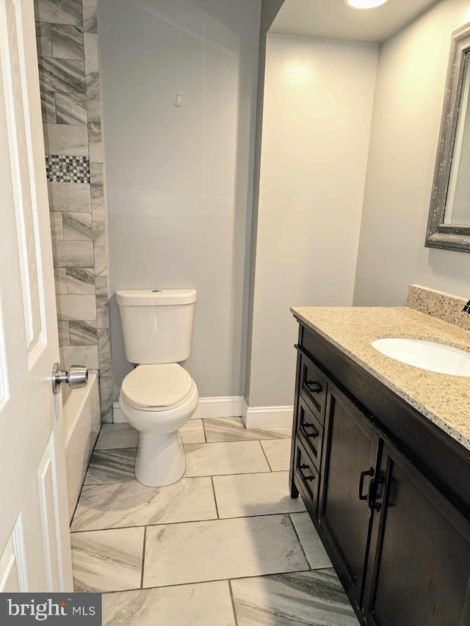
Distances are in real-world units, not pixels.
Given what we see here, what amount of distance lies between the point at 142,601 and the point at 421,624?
3.10ft

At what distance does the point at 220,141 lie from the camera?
2.39m

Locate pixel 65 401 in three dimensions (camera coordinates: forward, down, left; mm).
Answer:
(2246, 478, 919)

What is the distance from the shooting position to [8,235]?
0.65 meters

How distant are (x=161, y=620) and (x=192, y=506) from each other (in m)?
0.57

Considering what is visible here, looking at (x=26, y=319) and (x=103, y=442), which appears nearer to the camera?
(x=26, y=319)

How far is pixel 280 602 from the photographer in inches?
57.4

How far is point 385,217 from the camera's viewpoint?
7.14 ft

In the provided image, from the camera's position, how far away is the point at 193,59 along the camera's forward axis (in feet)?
7.45

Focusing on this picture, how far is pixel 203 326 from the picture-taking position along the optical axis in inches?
103

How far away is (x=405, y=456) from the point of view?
3.25 ft

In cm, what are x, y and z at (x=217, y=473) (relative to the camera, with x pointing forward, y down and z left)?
(218, 85, 9)

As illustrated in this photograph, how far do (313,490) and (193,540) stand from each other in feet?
1.80

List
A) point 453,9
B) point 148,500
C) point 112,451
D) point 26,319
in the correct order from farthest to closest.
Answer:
point 112,451 > point 148,500 > point 453,9 > point 26,319

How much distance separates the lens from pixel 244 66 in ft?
7.61

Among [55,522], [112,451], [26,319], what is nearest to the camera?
[26,319]

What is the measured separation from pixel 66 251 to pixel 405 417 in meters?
2.05

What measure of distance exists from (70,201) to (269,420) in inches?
70.1

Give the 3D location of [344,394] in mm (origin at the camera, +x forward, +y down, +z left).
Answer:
(1335, 263, -352)

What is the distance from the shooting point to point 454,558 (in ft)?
2.72

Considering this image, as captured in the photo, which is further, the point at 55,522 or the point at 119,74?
the point at 119,74

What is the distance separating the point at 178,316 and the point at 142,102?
3.93 feet

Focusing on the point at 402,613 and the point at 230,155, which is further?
the point at 230,155
